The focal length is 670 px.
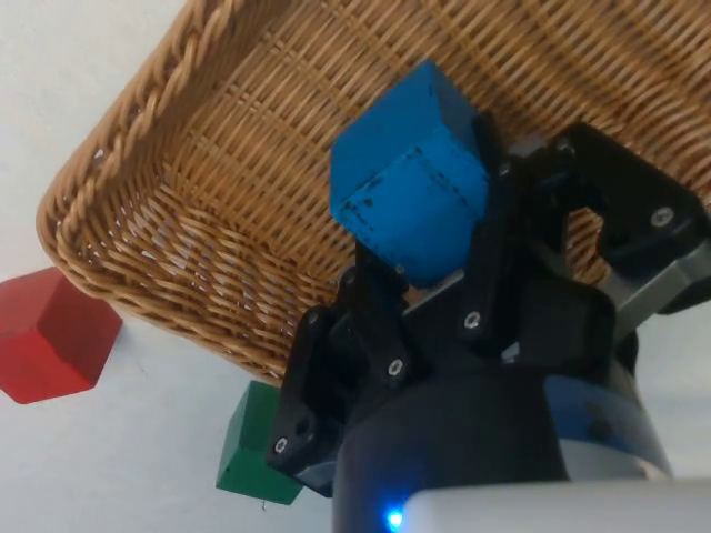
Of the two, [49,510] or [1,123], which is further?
[49,510]

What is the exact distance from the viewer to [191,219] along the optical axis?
30.9 centimetres

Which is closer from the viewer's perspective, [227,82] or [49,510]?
[227,82]

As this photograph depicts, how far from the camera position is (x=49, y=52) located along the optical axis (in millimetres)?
283

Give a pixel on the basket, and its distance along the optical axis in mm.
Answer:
(189, 200), 310 mm

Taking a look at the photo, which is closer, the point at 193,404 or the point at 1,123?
the point at 1,123

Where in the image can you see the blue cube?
(410, 189)

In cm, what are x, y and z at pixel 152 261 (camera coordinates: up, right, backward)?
(0.7, -8.9, -29.4)

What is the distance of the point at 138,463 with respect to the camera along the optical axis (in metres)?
0.492

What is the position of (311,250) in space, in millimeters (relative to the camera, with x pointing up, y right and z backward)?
(14, -22, -328)

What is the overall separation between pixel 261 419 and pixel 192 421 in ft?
0.240

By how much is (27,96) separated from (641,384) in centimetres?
36.4

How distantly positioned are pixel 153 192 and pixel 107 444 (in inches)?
9.81

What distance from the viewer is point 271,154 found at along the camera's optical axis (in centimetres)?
29.4

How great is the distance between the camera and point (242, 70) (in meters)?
0.270

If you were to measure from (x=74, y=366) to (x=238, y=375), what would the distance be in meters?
0.104

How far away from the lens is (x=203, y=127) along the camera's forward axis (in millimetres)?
285

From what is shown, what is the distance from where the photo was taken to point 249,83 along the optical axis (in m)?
0.273

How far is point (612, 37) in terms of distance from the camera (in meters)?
0.256
